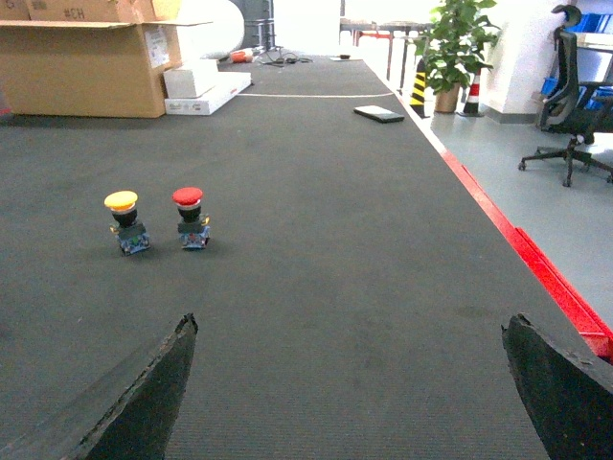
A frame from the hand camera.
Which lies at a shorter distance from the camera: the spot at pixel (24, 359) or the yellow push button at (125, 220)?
The spot at pixel (24, 359)
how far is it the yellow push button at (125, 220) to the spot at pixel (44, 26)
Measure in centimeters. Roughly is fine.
82cm
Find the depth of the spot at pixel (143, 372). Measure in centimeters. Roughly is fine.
7cm
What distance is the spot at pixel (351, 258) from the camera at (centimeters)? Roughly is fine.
51cm
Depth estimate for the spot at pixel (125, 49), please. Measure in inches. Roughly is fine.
41in
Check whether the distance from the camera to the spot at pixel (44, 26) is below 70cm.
No
